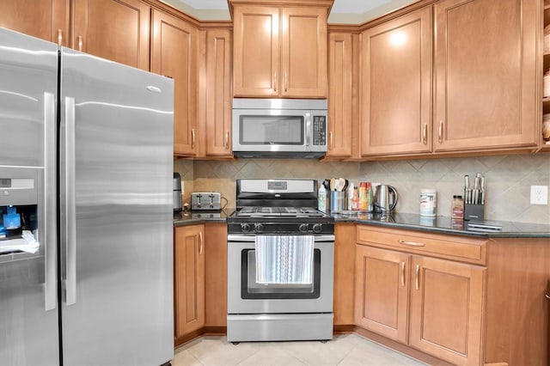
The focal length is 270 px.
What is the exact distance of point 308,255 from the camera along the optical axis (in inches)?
73.3

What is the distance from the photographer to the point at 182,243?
1.81 meters

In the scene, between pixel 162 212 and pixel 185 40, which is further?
pixel 185 40

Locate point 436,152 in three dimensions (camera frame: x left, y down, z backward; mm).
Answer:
(-1128, -214, -1881)

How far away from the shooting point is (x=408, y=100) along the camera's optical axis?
1.98 meters

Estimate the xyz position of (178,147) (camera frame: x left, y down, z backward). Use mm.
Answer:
(732, -270, -2035)

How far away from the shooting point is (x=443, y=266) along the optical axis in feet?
5.24

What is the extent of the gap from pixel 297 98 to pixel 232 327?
1773 mm

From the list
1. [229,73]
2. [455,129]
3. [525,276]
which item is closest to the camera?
[525,276]

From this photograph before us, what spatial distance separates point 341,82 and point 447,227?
134cm

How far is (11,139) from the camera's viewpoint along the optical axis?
1.07m

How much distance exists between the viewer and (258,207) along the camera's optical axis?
8.01ft

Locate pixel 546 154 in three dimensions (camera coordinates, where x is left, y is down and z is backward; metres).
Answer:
(-1.75, -0.19, -1.73)

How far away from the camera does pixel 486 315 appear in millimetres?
1479

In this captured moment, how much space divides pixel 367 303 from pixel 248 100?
1766mm

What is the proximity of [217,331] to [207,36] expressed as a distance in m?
2.30

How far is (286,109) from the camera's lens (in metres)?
2.12

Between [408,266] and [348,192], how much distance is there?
2.85 ft

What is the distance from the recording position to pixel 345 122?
7.30ft

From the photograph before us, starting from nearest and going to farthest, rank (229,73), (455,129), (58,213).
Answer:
(58,213) < (455,129) < (229,73)

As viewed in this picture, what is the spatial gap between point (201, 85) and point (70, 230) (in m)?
1.43

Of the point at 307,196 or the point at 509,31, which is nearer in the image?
the point at 509,31
